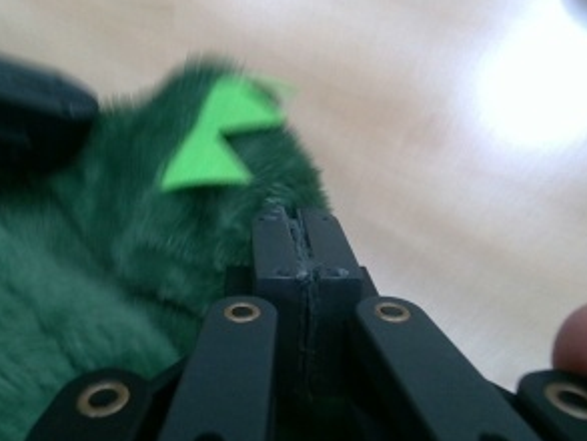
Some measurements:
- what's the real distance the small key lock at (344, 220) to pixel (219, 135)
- no small key lock in view
- how much deeper in the frame is pixel (289, 95) than pixel (423, 317)
- about 7.8 centimetres
- Find a spike. Give the pixel, then the depth in centimeters.
- (219, 139), 9.2 centimetres
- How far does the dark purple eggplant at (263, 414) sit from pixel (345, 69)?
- can't see any dark purple eggplant
